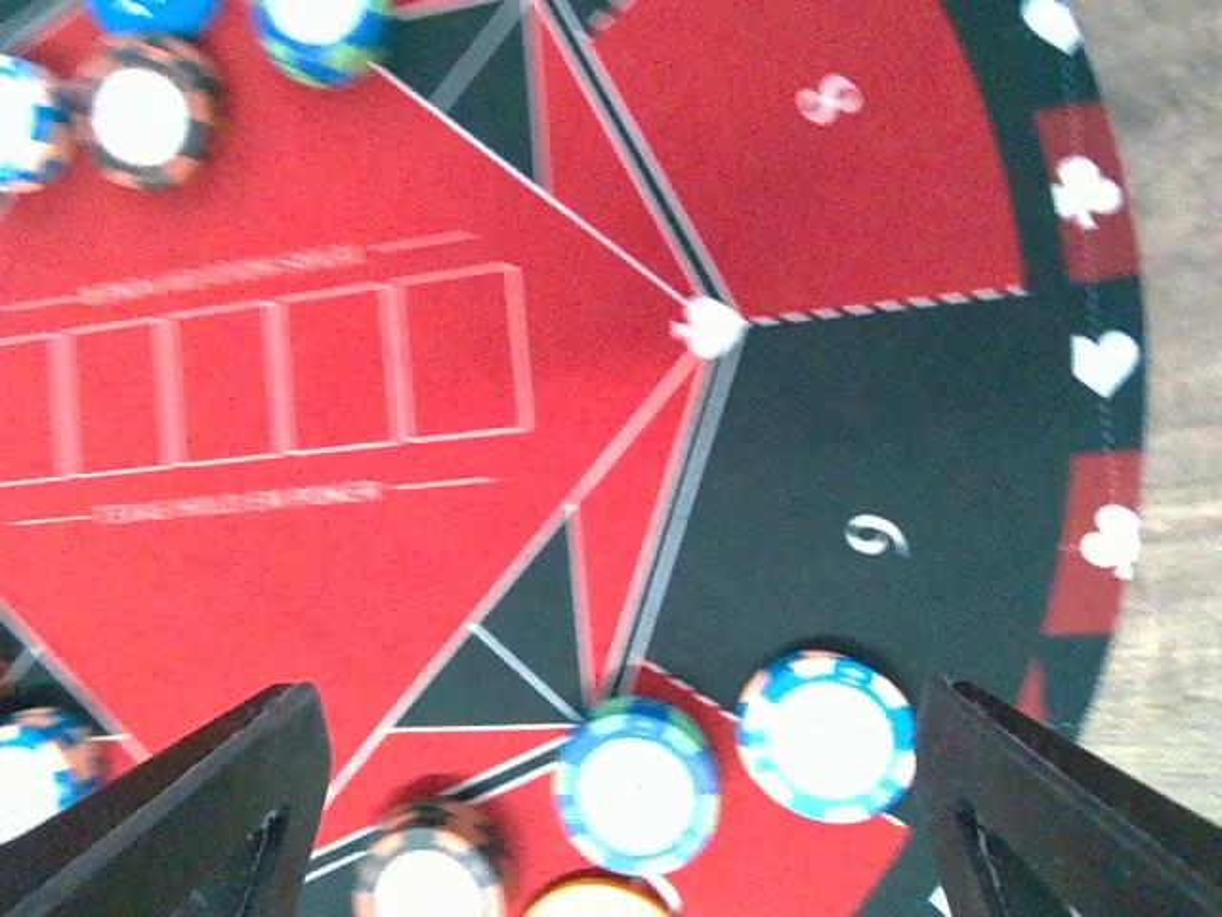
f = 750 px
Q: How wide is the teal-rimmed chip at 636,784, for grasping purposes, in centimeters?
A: 4.0 cm
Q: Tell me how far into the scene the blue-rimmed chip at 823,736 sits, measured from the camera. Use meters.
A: 0.179 m
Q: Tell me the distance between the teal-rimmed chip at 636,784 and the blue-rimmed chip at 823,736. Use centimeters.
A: 4.7 cm
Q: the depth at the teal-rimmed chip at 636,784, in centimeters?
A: 18.1 cm
